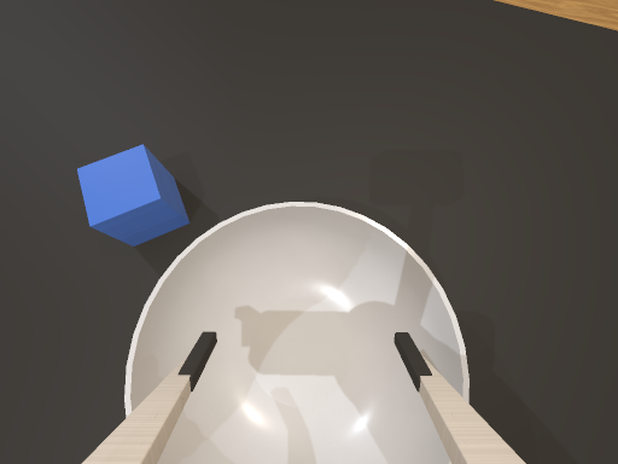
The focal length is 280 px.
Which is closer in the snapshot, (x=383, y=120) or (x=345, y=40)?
(x=383, y=120)

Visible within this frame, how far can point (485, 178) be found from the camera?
0.795ft

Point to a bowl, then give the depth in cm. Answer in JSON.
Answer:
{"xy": [298, 342], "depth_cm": 19.8}

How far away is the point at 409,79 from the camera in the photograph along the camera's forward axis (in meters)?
0.279

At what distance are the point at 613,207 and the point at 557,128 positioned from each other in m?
0.081

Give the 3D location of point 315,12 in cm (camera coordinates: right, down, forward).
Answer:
(0.7, -24.0, 31.1)

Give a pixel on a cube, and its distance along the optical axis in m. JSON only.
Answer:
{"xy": [132, 197], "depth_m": 0.189}

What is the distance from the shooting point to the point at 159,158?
25.3 cm

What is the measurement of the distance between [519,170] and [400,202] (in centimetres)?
10.9

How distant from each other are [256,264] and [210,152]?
0.391ft

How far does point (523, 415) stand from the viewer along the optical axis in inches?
7.31

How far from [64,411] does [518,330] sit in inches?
12.51

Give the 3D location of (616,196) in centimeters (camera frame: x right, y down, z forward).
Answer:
(25.5, -3.0, 23.5)

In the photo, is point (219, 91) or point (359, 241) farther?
point (219, 91)

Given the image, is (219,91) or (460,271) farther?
(219,91)

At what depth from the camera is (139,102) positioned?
0.274 m

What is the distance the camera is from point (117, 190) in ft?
0.625

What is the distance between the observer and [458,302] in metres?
0.209

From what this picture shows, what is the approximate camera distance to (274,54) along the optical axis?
291 mm
